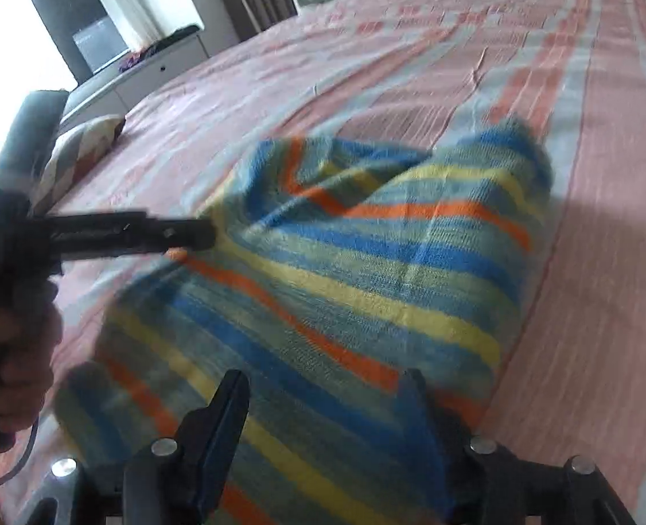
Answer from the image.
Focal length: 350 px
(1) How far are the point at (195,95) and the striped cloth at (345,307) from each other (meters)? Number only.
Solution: 0.578
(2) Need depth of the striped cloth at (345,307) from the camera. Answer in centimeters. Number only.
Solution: 15.5
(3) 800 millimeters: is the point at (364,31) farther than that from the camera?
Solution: No
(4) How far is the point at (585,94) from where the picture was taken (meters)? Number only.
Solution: 0.241
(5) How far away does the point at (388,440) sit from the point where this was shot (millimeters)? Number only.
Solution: 113
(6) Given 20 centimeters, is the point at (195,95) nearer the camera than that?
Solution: No
